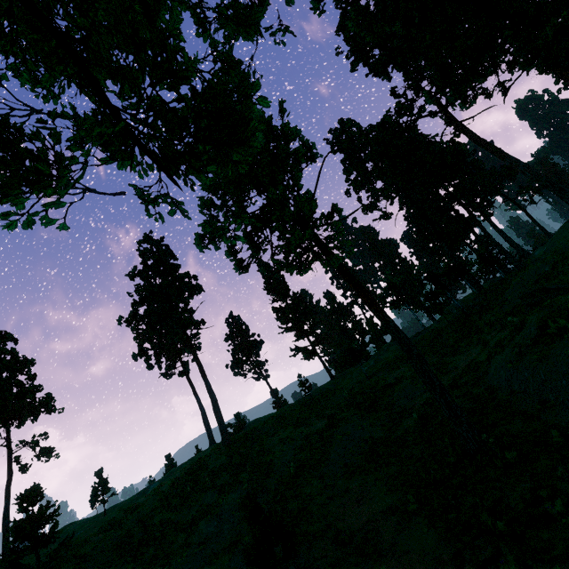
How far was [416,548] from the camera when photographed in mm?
8281

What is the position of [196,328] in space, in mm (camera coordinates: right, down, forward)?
(-11738, 5839, 37750)

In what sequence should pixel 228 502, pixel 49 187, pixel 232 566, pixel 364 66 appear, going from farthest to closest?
pixel 364 66 > pixel 228 502 > pixel 232 566 > pixel 49 187

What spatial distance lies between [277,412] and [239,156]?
37.2 meters

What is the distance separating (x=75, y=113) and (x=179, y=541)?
72.3 feet

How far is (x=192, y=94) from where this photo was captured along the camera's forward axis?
691 inches

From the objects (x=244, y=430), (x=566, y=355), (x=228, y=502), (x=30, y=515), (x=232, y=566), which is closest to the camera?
(x=566, y=355)

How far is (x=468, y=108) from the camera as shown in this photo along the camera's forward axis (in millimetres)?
19719

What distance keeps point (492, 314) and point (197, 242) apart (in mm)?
25988

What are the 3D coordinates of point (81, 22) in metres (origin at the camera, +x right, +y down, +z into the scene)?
(-2.74, -3.53, 3.83)

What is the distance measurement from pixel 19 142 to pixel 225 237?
271 cm

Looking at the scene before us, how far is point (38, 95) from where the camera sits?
6762mm

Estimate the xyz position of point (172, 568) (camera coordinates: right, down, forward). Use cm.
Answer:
(-551, 1391, 1393)

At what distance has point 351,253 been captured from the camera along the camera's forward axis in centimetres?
1148

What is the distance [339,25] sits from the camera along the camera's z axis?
3550 centimetres

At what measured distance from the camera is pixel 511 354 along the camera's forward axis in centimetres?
1266

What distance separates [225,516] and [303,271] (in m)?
14.6

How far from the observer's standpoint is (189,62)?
3.00 m

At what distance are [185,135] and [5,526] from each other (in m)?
42.3

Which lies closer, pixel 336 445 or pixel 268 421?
pixel 336 445

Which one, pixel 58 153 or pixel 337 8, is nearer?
pixel 58 153

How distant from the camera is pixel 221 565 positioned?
12.8 meters

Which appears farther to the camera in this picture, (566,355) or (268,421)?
(268,421)
